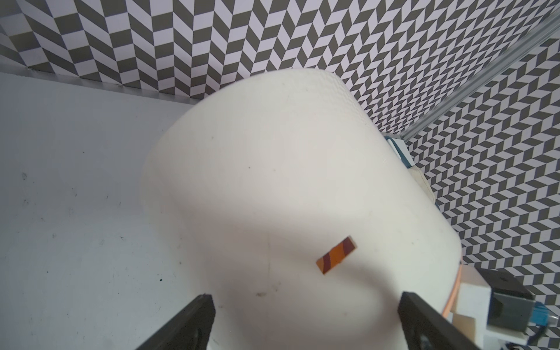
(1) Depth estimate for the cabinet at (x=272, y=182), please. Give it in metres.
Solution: About 0.113 m from the camera.
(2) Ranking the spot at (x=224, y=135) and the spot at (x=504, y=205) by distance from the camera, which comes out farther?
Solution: Farther: the spot at (x=504, y=205)
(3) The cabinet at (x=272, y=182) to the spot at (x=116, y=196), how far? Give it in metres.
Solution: Close to 0.270 m.
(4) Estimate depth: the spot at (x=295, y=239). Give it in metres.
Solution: Around 0.109 m.
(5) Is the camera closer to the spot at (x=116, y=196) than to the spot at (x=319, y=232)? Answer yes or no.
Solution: no
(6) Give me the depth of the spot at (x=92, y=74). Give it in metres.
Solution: Estimated at 0.313 m.
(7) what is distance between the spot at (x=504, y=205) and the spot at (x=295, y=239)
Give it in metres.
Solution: 0.784 m
